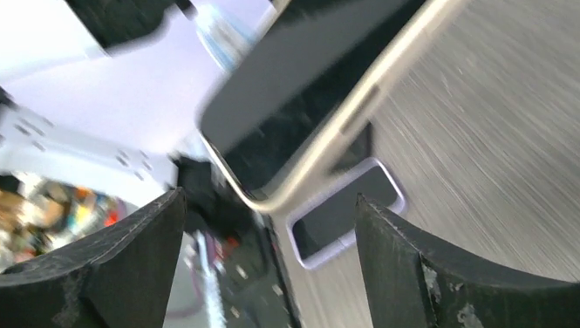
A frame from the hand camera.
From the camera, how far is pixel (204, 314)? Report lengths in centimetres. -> 54.7 cm
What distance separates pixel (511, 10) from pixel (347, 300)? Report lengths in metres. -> 0.401 m
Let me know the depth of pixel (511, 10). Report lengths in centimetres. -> 46.6 cm
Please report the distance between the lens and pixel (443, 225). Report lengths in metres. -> 0.399 m
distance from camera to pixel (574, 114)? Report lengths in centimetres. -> 37.0 cm
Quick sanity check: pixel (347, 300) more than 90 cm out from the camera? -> no
